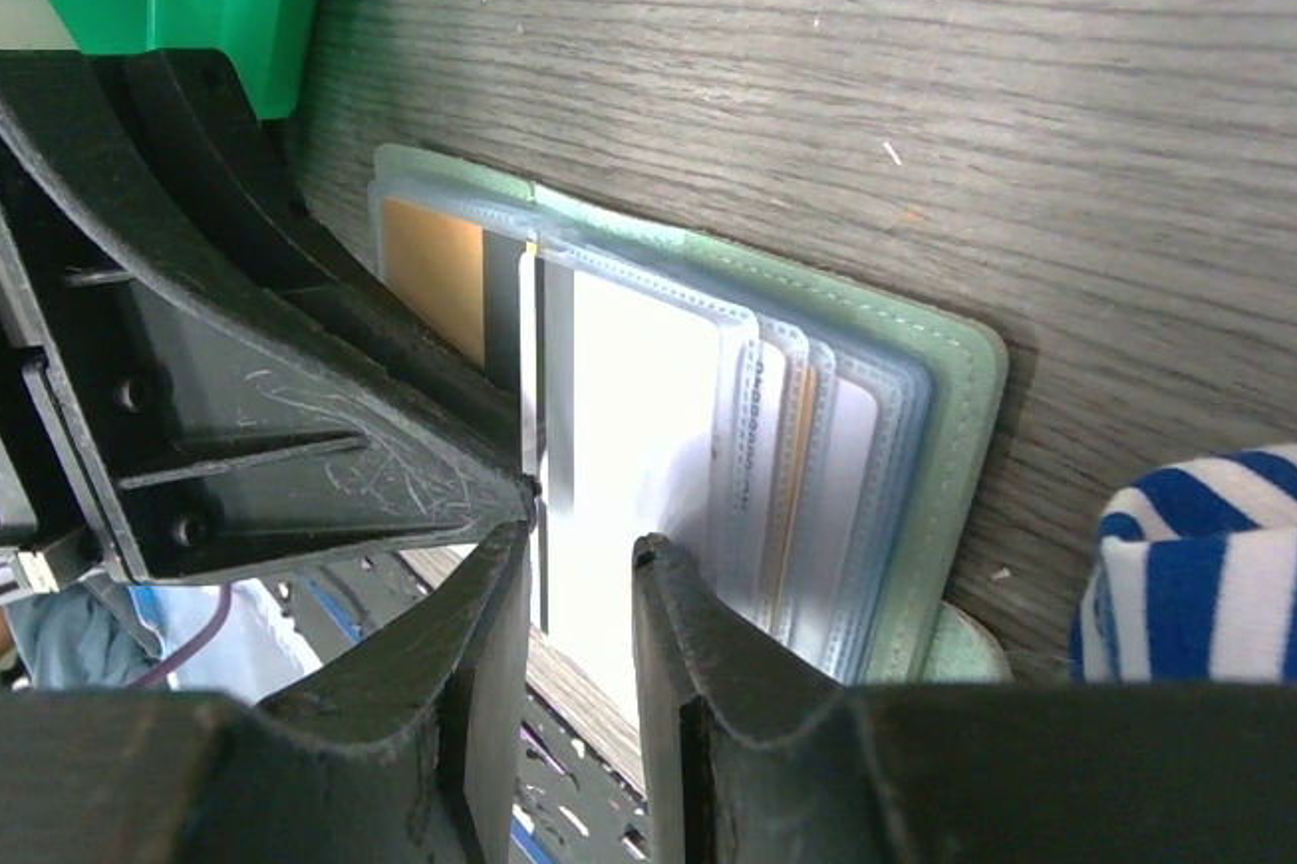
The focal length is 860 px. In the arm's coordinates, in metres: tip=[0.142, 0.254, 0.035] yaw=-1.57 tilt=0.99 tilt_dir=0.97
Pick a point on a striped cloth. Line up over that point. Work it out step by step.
Striped cloth: pixel (1270, 578)
Going straight down, the gripper lands at: (655, 520)
Gap right in the picture: about 0.093 m
Gap up in the picture: about 0.039 m, ignoring height (the point only appears below the landing spot because of the viewpoint)
Picture right, in the arm's axes = (cos(yaw), sin(yaw)) = (cos(-1.57), sin(-1.57)) = (0.001, -1.000)
Picture up, in the arm's axes = (-sin(yaw), cos(yaw)) = (1.000, 0.001)
Move = gap right * picture right + gap up * picture up = 0.093 * (0.001, -1.000) + 0.039 * (1.000, 0.001) = (0.039, -0.093) m
Target = tip + move = (0.142, 0.254) + (0.039, -0.093) = (0.181, 0.161) m
Distance to move = sqrt(0.039^2 + (-0.093)^2) = 0.101 m
Lined up before moving (within 0.02 m)? 0.101 >= 0.02, so no
